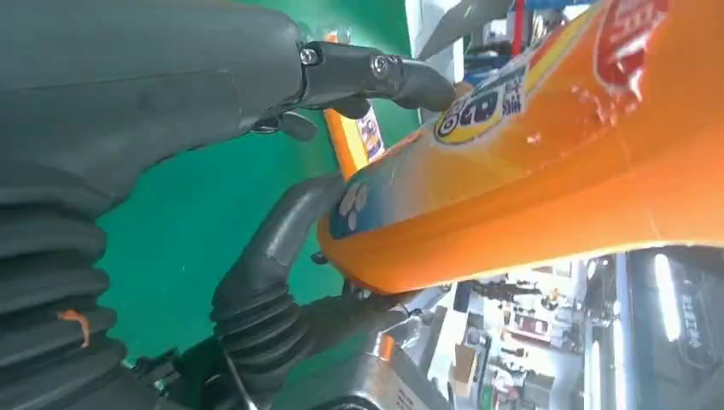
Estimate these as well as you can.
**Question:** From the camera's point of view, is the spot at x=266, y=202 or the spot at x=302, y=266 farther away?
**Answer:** the spot at x=302, y=266

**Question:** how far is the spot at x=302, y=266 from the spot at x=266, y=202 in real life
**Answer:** 5 in

